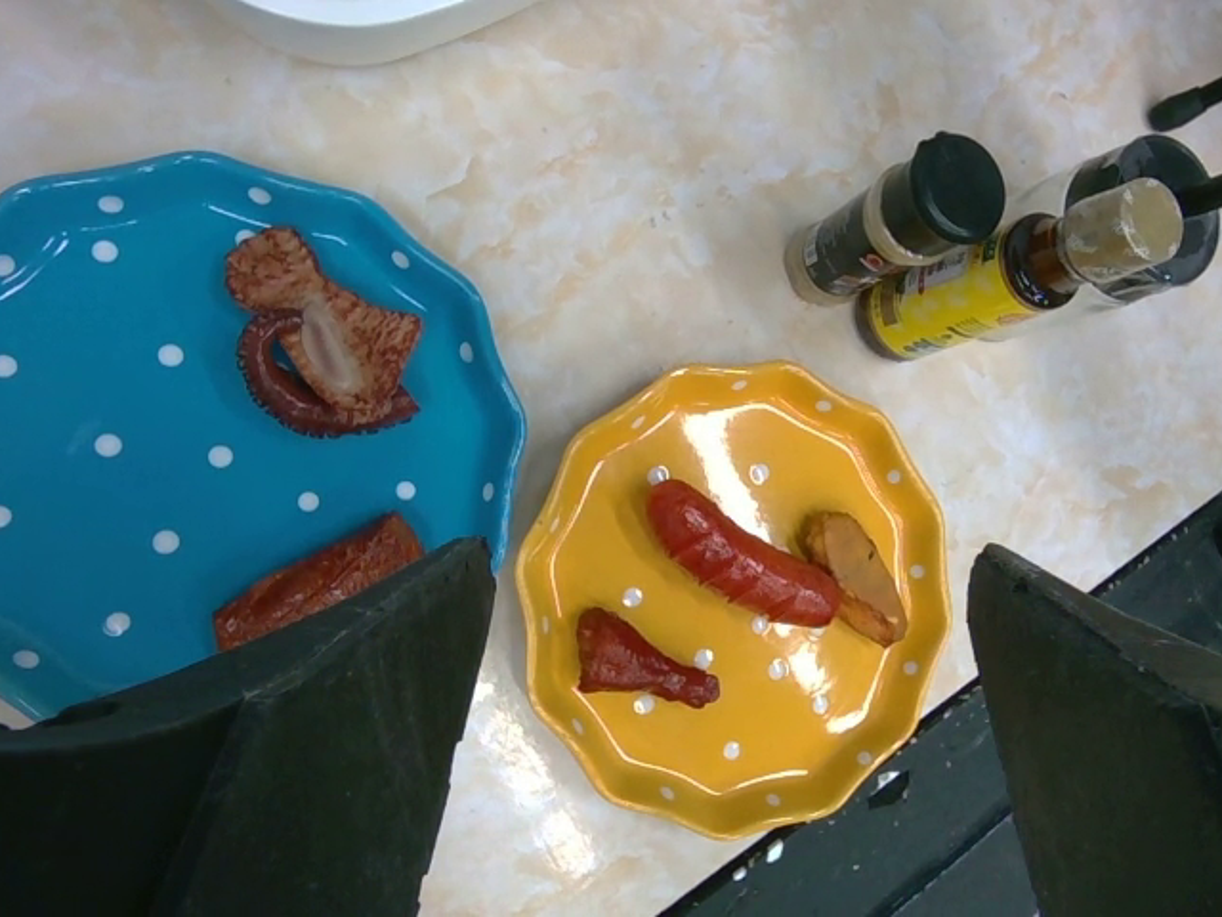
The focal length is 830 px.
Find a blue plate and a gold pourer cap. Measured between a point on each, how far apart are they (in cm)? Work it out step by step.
Blue plate: at (109, 491), depth ≈ 27.3 cm
Gold pourer cap: at (1121, 228), depth ≈ 26.0 cm
Offset across the image ≈ 34.2 cm
Depth offset = 27.3 - 26.0 = 1.3 cm
Total distance = √(offset across the image² + depth offset²) = √(34.2² + 1.3²) = 34.2 cm
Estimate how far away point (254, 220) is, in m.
0.293
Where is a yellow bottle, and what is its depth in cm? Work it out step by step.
Location: (1003, 281)
Opposite edges: (1003, 232), (1039, 314)
Size in the image = √((1039 - 1003)² + (314 - 232)²) = 90 px
Actual size ≈ 3.4 cm
Depth = focal length × actual size / size in the image = 830 × 3.4 / 90 = 31.4 cm
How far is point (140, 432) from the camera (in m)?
0.278
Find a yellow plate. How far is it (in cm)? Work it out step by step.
Location: (745, 765)
Opposite edges: (714, 369), (753, 831)
Size in the image = √((753 - 714)² + (831 - 369)²) = 464 px
Actual size ≈ 19.1 cm
Depth = focal length × actual size / size in the image = 830 × 19.1 / 464 = 34.2 cm
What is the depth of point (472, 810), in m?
0.319
